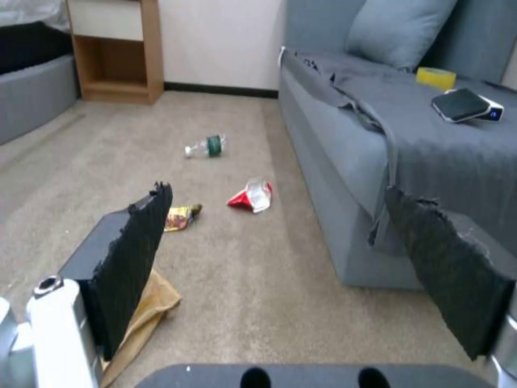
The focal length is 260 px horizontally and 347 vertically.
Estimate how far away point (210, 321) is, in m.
0.54
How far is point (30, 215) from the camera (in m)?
0.74
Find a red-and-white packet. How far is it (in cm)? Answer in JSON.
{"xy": [251, 196], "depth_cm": 85.0}
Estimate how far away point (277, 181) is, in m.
1.01
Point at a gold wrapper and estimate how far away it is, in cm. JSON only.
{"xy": [180, 217], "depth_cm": 76.9}
